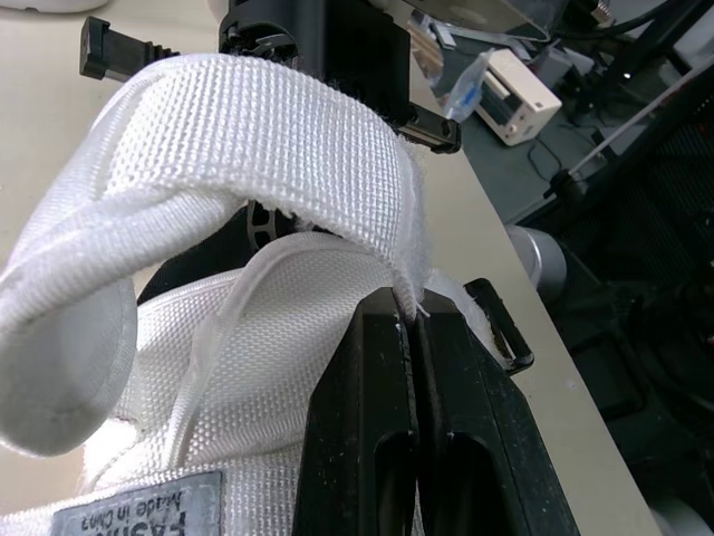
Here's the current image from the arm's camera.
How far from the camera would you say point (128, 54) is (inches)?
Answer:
4.6 in.
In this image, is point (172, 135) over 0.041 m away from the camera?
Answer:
yes
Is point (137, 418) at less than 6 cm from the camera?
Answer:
no
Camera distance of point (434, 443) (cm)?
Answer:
Looks like 5.9 cm.
